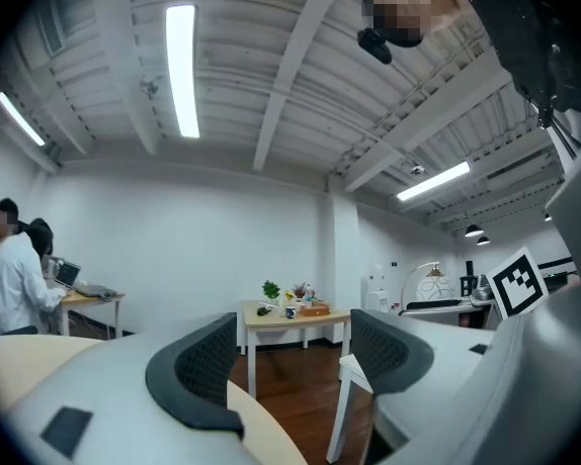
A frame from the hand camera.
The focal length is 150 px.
Of the surface at [266, 286] and the surface at [273, 143], which one is farther from the camera?
Answer: The surface at [273, 143] is further.
is the surface at [250, 110] further away than 400 cm from cam
Answer yes or no.
Answer: No
Estimate the distance between the camera and the surface at [357, 236].
Answer: Maybe 264 cm.
Figure out whether the surface at [310, 135] or the surface at [165, 259] is nearer the camera.
Answer: The surface at [165, 259] is nearer the lens.
please estimate depth for the surface at [239, 119]
Answer: Somewhere near 176 cm.
In the actual world, the surface at [273, 143] is how far from the surface at [357, 236]?
Answer: It's about 213 cm.
